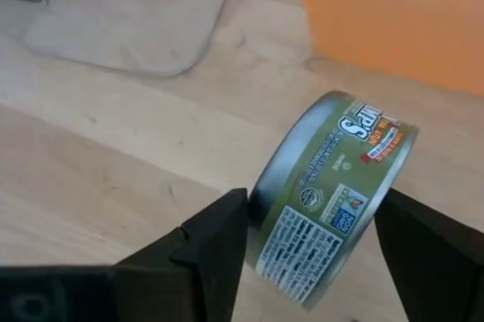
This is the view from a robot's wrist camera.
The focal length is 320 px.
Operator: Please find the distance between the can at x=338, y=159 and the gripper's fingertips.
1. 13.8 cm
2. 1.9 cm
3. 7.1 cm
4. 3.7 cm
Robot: 2. 1.9 cm
